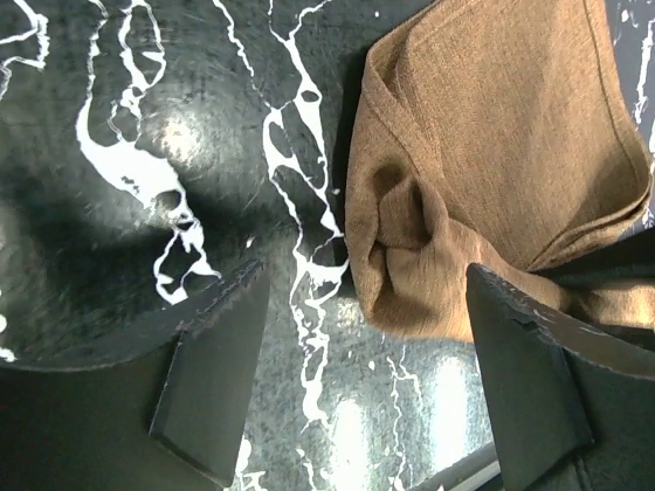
(1) What is the depth gap between the gripper fingertips and the brown napkin at (x=500, y=157), along the approach direction only? No need to be exact.
Solution: approximately 9 cm
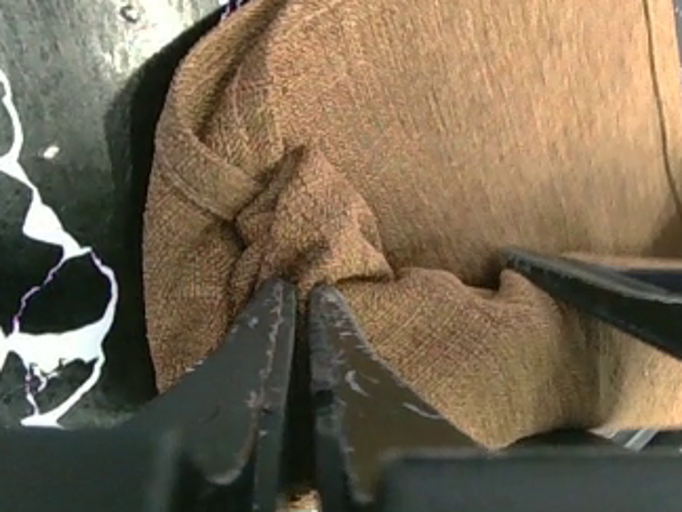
(2) What is the depth gap between the gripper fingertips and the brown napkin at (x=455, y=89), along the approach direction only? No need to be exact.
Solution: approximately 6 cm
